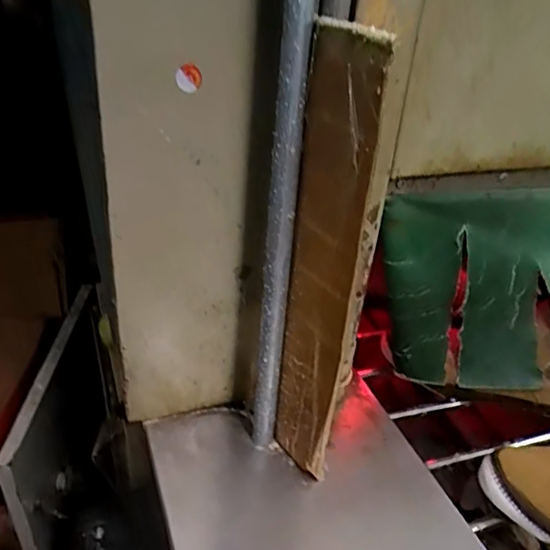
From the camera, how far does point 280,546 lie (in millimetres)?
464

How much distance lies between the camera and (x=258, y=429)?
49.7 cm

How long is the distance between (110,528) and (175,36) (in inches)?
21.59

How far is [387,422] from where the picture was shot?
0.546 metres

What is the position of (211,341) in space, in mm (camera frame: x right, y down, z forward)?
(-58, 61, 498)

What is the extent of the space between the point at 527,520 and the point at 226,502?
26.4 centimetres

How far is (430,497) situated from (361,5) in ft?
1.337

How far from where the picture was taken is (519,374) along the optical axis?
586 millimetres

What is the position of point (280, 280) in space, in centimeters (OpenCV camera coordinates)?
(0.4, 0.4, 42.3)

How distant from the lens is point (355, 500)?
487mm

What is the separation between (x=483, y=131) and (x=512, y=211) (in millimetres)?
105

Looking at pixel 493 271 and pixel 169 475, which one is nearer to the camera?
pixel 169 475

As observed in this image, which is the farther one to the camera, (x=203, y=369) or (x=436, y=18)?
(x=203, y=369)

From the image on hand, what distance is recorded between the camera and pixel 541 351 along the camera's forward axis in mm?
581

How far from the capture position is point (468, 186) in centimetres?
52.8

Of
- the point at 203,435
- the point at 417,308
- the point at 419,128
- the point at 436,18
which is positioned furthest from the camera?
the point at 417,308

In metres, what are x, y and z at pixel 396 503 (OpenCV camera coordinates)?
(0.109, 0.204, 0.484)

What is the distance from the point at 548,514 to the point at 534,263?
0.797 feet

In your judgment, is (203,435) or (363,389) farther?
(363,389)

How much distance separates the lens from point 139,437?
70.2cm

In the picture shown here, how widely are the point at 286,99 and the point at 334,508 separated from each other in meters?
0.351

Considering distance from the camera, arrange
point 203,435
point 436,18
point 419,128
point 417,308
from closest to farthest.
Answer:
point 436,18, point 419,128, point 203,435, point 417,308

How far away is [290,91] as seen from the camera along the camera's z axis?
354 millimetres
